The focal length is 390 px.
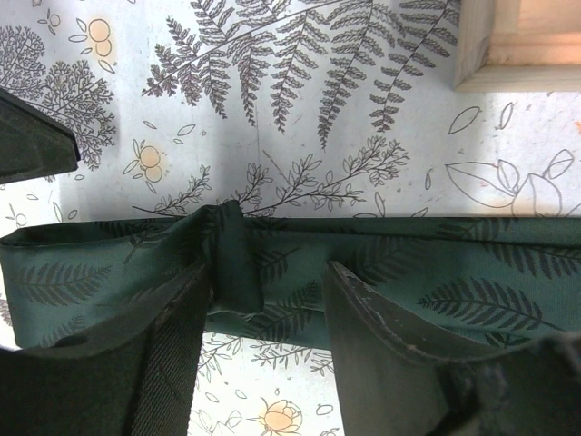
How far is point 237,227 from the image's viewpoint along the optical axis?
148 millimetres

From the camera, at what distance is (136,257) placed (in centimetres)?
13.6

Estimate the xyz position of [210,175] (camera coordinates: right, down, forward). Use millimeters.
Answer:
(-35, -18, 168)

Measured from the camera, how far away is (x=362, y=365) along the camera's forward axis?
88 millimetres

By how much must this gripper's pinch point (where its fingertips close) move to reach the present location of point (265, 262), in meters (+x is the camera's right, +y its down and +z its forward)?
(-0.001, -0.002, 0.009)

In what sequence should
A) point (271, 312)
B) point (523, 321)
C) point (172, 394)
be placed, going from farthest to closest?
1. point (271, 312)
2. point (523, 321)
3. point (172, 394)

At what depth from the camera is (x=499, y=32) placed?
0.307 feet

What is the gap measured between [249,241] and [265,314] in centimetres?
3.2

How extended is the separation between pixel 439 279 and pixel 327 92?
3.18 inches

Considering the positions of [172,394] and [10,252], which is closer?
[172,394]

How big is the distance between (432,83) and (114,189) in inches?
5.63

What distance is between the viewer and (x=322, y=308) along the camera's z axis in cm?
15.8

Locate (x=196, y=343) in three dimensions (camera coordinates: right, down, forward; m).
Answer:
(-0.029, 0.039, 0.119)

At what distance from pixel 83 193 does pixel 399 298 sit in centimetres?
15.2

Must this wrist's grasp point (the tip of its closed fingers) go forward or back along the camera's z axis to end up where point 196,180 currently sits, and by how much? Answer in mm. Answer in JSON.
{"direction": "forward", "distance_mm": 21}

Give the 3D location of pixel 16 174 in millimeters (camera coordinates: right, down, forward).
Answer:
(-100, -16, 137)

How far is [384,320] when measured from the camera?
0.091 m

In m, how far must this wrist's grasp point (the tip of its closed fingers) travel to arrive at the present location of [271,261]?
0.009

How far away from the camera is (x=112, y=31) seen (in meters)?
0.168

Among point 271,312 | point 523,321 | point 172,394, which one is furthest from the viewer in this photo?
point 271,312

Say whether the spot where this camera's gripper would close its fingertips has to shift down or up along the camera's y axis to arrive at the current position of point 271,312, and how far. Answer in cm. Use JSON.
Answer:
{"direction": "down", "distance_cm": 2.0}

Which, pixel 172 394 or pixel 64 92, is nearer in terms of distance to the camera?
pixel 172 394

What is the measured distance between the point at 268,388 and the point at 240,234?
7.9cm

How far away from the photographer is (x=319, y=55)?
150 mm

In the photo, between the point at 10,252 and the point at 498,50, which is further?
the point at 10,252

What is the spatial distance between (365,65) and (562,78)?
0.203 ft

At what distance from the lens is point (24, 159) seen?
13.6 cm
